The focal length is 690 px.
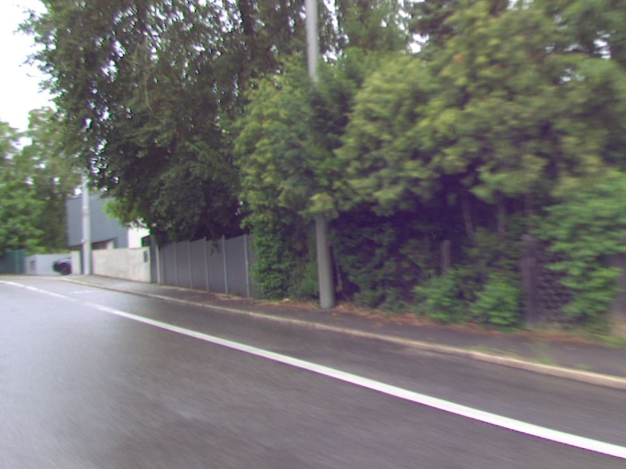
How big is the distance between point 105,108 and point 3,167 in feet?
141

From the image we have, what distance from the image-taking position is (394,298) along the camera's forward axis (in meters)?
14.0

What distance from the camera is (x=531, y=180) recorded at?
9.91 m

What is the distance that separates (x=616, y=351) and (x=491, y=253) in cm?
343

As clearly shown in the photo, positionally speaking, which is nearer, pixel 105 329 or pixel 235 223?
pixel 105 329

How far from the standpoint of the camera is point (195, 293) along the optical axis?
24.1m

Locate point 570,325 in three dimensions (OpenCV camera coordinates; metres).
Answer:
(3.90, 1.34, 10.04)

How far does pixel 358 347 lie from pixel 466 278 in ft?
8.01

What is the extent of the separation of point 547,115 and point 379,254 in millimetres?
5830

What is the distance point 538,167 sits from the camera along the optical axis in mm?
9768

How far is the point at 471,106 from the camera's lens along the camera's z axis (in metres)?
10.9

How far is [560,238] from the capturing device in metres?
10.1

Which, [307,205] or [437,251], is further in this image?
[307,205]

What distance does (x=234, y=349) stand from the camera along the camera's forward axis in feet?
38.1

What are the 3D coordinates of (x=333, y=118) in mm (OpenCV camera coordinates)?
(470, -2314, 14402)

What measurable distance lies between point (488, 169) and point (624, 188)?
315 centimetres

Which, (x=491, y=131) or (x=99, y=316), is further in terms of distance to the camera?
(x=99, y=316)

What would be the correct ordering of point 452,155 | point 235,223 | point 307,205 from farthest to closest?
point 235,223, point 307,205, point 452,155

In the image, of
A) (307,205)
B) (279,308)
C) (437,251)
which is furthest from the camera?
(279,308)

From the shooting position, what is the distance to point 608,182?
9501 mm

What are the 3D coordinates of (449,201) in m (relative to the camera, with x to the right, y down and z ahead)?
(2.55, -0.60, 12.75)

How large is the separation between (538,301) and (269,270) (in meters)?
9.97

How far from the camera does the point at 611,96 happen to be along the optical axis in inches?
386
